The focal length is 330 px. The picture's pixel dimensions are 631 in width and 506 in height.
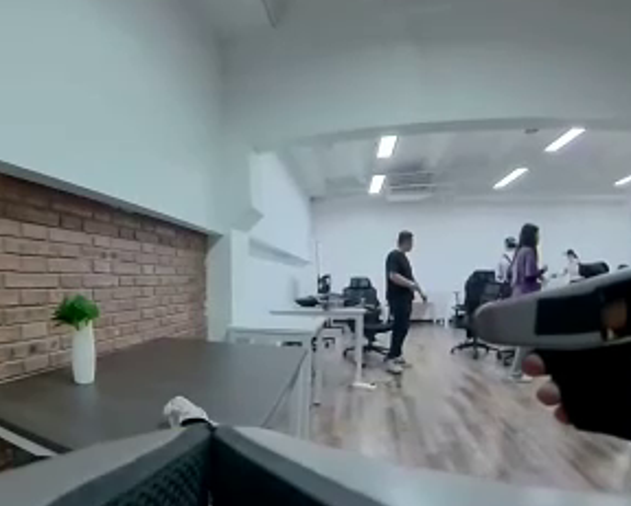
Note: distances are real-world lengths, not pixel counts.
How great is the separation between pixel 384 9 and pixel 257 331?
9.032ft

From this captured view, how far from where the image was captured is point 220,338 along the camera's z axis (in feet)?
7.572

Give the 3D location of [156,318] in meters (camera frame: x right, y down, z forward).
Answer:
(-0.844, 0.364, 1.625)

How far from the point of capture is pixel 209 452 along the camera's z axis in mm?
92

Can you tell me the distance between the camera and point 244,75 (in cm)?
255.1

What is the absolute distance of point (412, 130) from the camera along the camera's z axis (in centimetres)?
258.4

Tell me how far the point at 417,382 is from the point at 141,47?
3759 mm

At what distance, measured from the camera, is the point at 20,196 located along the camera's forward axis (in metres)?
0.792

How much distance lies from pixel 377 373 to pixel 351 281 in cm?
147.8

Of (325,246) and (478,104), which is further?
(325,246)

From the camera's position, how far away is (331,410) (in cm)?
269.0

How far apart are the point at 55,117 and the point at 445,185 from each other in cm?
703.9

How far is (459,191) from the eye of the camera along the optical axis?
7.146 m

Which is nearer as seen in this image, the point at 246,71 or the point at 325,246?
the point at 246,71

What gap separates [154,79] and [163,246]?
3.055ft

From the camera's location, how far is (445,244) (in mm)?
7036

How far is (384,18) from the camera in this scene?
8.246 ft

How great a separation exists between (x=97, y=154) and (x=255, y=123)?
162.9cm

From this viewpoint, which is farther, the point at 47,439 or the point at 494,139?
the point at 494,139

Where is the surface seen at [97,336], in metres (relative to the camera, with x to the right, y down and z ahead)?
(-0.887, 0.357, 1.144)

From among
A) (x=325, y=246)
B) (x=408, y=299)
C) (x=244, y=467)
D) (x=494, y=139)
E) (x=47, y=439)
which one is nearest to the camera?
(x=244, y=467)

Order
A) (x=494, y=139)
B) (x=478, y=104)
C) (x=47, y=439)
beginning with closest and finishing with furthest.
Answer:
1. (x=47, y=439)
2. (x=478, y=104)
3. (x=494, y=139)

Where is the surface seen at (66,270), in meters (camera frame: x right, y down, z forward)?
(-0.913, 0.063, 0.995)
